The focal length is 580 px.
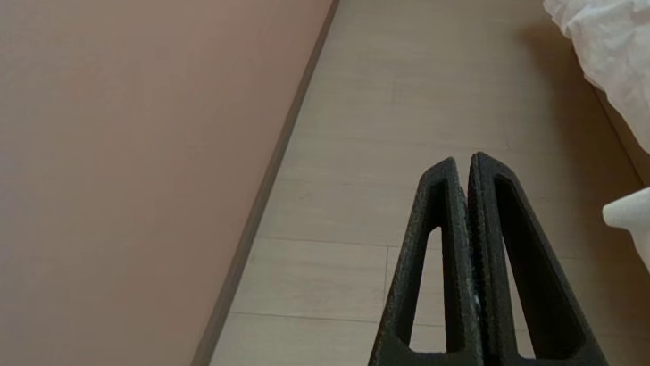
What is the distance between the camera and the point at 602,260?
3.693 feet

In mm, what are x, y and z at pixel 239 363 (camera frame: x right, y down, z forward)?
(-130, 282, 934)

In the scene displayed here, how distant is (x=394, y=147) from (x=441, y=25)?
37.43 inches

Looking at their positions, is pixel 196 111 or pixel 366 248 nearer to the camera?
pixel 196 111

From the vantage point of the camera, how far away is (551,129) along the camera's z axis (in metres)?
1.556

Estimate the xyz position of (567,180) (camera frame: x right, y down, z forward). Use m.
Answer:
(0.590, -0.007, 1.359)

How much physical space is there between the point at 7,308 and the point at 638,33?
0.844m

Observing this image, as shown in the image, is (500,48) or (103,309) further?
(500,48)

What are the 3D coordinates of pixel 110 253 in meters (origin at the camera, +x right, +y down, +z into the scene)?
(-0.213, 0.072, 0.626)

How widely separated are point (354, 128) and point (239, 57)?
556 millimetres

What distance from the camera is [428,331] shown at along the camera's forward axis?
925 millimetres

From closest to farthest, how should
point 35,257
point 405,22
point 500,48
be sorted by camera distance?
point 35,257, point 500,48, point 405,22

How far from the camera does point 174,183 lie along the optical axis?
2.590 ft

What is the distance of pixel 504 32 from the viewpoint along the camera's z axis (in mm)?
2163

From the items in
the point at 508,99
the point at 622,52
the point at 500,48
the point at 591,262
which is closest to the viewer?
the point at 622,52

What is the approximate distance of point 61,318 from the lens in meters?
0.544

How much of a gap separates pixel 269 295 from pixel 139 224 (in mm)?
400

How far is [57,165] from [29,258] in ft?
0.267

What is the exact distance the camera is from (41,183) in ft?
1.666

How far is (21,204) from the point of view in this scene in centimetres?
48.3

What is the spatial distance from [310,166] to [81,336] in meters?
0.861

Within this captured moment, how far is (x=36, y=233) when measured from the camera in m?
0.503

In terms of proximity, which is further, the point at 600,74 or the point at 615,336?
the point at 615,336
